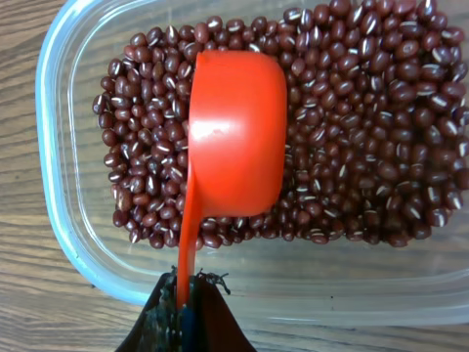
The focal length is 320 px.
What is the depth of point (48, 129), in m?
0.11
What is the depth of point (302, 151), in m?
0.13
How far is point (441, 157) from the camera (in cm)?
10.8
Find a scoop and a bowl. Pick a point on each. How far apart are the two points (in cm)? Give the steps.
Scoop: pixel (237, 112), depth ≈ 9.5 cm
Bowl: pixel (346, 283), depth ≈ 15.6 cm
Gap across the image ≈ 9.5 cm
Depth gap = 15.6 − 9.5 = 6.1 cm
Distance = √(gap across the image² + depth gap²) = √(9.5² + 6.1²) = 11.3 cm
